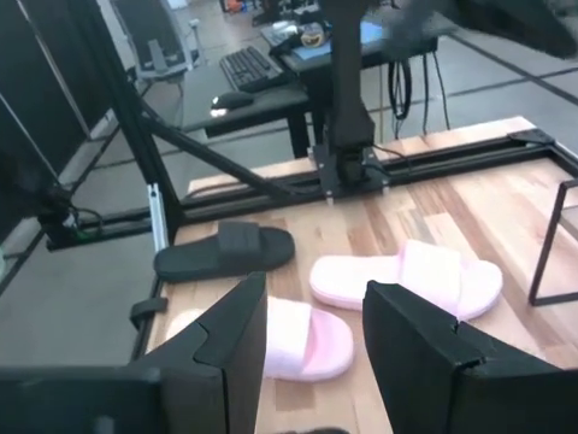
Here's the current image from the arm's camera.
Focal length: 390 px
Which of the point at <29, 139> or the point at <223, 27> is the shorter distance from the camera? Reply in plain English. the point at <29, 139>
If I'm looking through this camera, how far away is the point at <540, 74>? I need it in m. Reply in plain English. It's 3.05 metres away.
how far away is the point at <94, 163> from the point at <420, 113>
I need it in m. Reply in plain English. About 2.81 metres, straight-line.
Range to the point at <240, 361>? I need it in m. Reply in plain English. I'd say 0.07 metres.
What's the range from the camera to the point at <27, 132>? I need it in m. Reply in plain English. Close to 2.90 metres.
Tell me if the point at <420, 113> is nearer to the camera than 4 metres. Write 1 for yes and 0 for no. 1
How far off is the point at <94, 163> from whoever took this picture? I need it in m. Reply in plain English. It's about 3.47 metres away.
